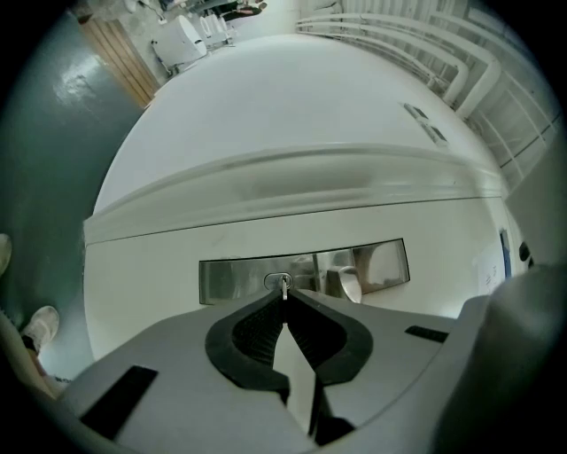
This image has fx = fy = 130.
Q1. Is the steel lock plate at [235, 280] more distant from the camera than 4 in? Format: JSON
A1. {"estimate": true}

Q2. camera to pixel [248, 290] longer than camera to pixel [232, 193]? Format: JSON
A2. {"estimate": false}

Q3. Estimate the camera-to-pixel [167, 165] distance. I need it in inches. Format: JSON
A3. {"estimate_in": 10.0}

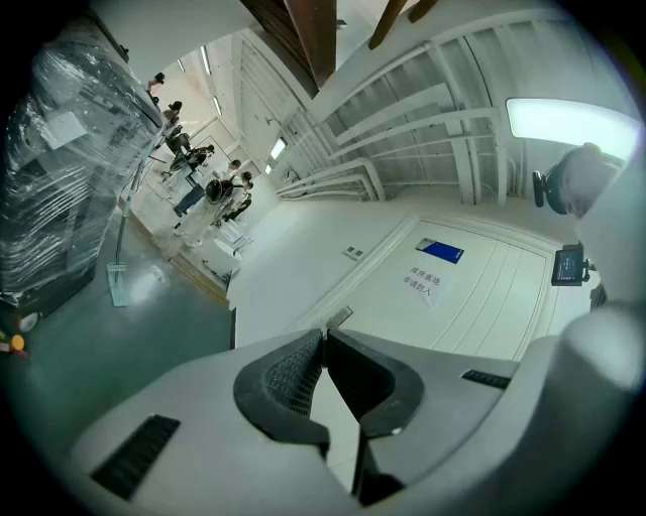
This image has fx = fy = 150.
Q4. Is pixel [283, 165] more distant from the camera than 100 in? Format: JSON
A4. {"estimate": true}

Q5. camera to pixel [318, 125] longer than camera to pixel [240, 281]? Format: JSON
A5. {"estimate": false}

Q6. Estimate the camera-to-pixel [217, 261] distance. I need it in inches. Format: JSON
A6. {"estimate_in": 99.1}

